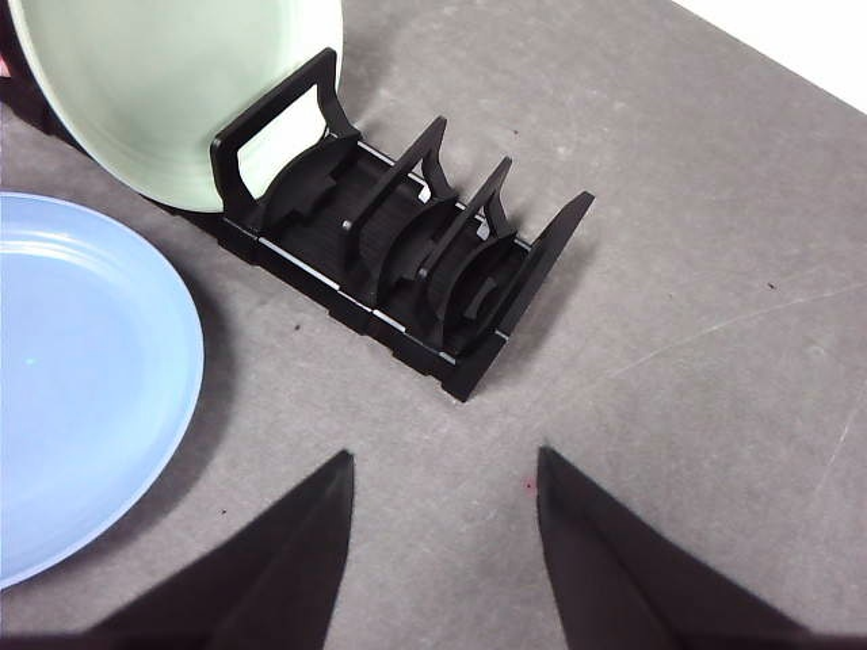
### whats the distance to the blue plate located at column 81, row 394 from the gripper fingers
Reply in plain English.
246 mm from the fingertips.

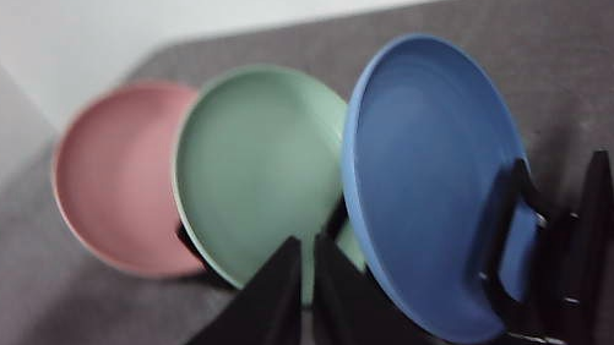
### whats the distance to the blue plate located at column 436, row 179 from the gripper fingers
Reply in plain English.
276 mm from the fingertips.

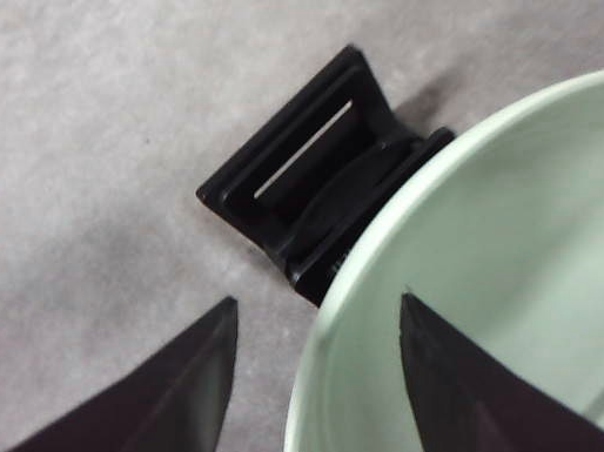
### whats the distance to the rack located at column 284, row 176 from the gripper fingers
Reply in plain English.
172 mm from the fingertips.

